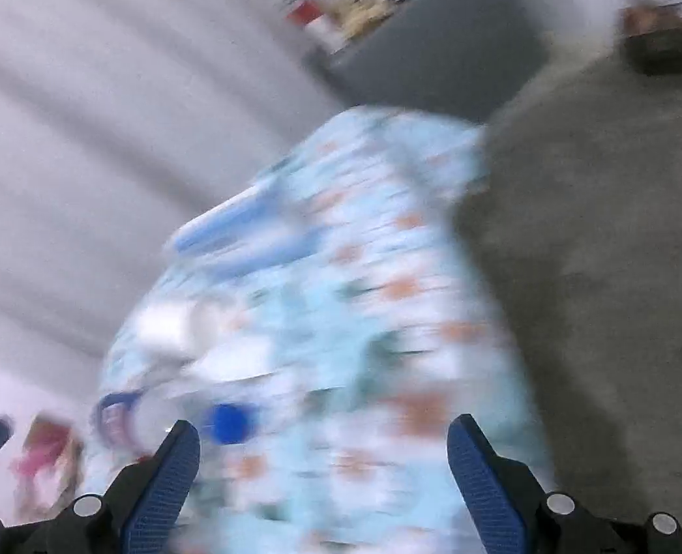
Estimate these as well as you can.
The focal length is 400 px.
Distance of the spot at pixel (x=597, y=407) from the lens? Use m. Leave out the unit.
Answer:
0.529
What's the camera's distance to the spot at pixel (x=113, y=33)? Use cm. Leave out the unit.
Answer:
79.7
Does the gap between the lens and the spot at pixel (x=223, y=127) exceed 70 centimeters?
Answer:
yes
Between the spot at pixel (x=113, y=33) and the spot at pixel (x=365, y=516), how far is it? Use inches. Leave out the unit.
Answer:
45.8
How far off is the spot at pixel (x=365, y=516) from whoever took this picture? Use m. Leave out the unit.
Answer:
0.189
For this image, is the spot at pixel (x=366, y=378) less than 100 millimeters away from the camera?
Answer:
no
